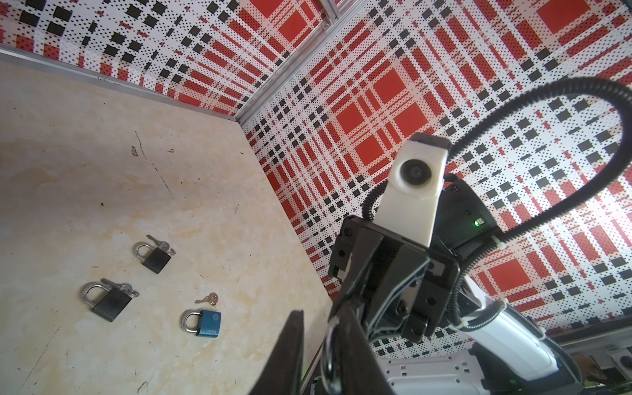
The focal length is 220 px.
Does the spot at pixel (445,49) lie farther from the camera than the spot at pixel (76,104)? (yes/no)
Yes.

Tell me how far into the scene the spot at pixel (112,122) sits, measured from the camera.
Approx. 16.9in.

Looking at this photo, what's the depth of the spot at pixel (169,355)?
Approx. 12.9in.

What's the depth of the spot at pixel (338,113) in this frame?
Approx. 28.4in.

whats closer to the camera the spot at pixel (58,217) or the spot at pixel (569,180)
The spot at pixel (58,217).

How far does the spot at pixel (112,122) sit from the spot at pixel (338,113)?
Approx. 22.0in.

